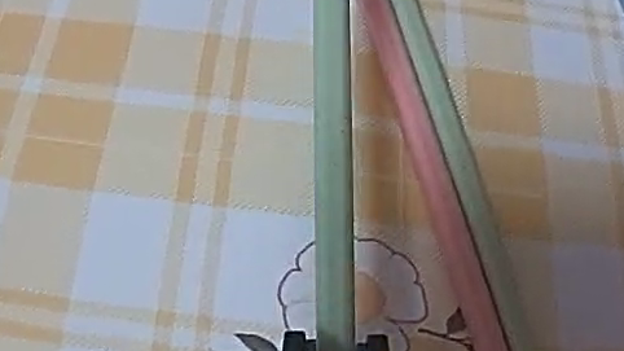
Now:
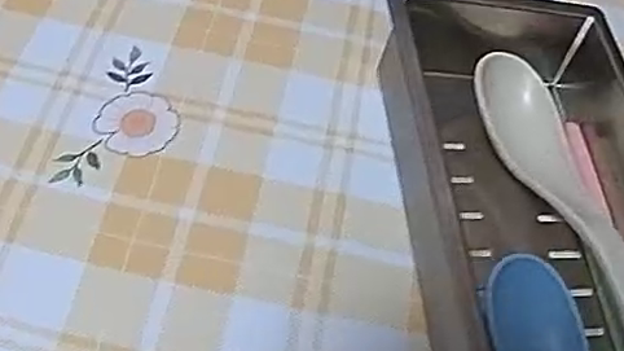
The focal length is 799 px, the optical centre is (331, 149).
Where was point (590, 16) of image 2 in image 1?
out of view
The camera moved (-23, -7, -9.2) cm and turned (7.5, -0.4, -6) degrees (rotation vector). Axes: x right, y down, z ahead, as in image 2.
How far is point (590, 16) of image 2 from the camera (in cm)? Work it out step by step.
Match in image 1: out of view, so can't triangulate
Estimated depth: about 31.9 cm
